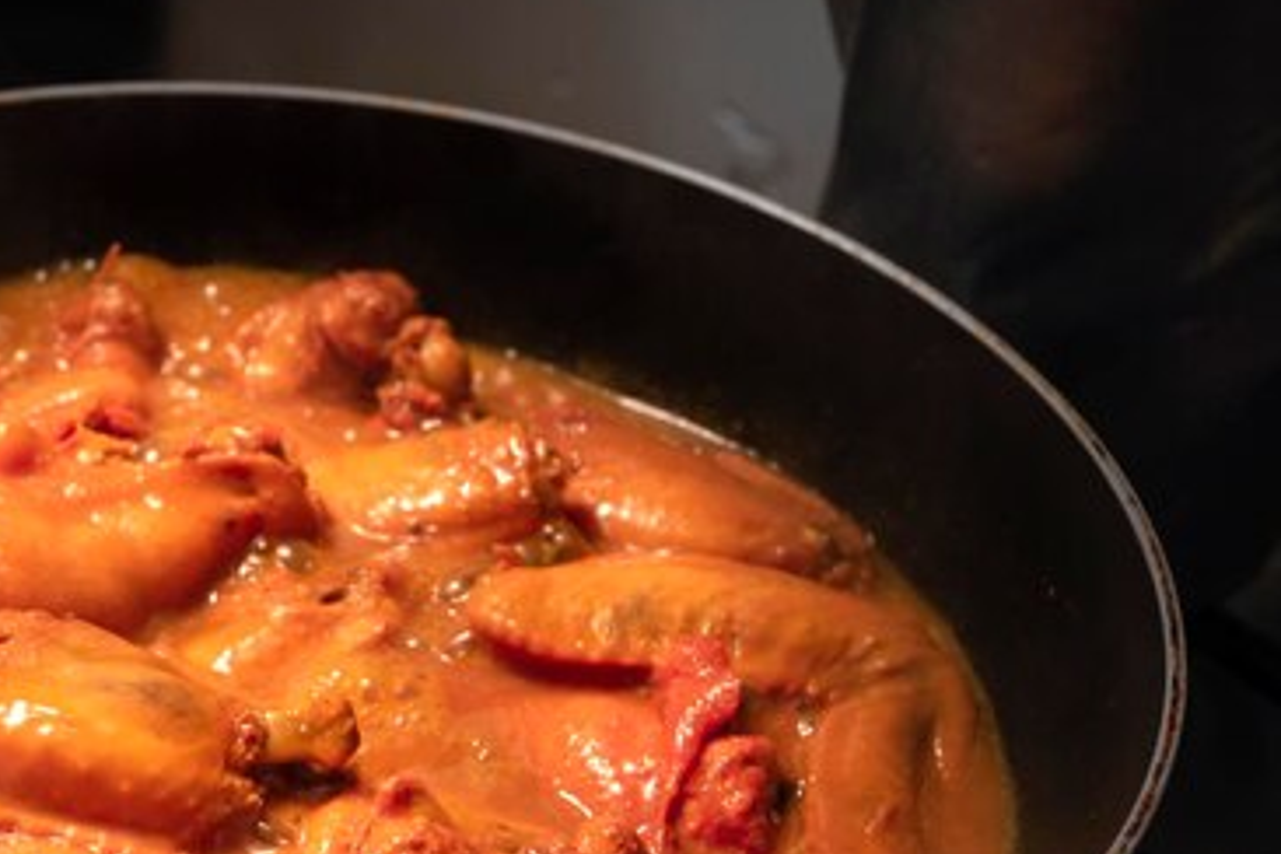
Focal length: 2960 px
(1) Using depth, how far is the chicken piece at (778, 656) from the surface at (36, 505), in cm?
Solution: approx. 12.3 centimetres
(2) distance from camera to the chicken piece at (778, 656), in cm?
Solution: approx. 47.5 centimetres
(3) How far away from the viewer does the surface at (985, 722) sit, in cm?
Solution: approx. 49.1 centimetres
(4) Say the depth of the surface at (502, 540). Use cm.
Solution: approx. 50.3 centimetres
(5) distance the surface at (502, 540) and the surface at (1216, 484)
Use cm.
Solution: approx. 12.6 centimetres
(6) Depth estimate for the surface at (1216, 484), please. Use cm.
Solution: approx. 51.4 centimetres
